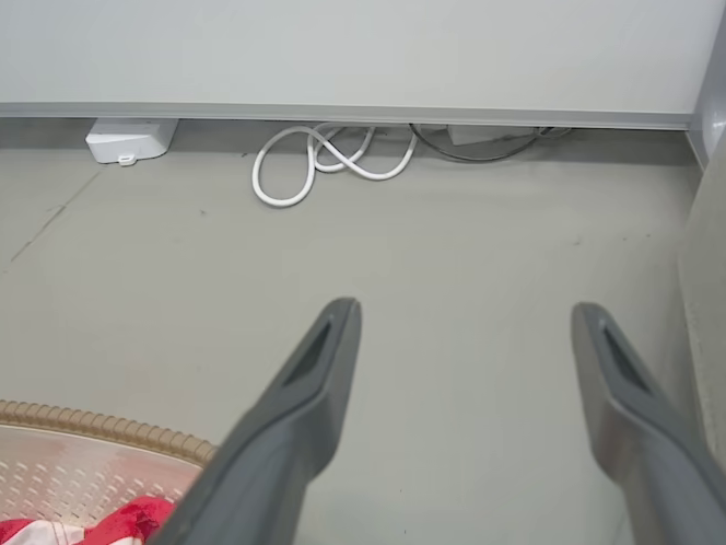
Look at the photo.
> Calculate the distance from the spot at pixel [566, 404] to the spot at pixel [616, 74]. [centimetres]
Approx. 35.5 cm
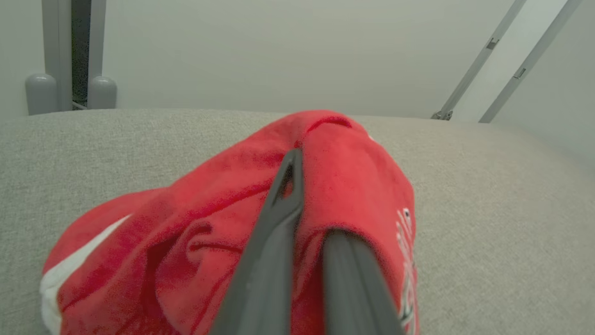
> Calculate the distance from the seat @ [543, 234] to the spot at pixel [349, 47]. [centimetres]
Approx. 54.5 cm
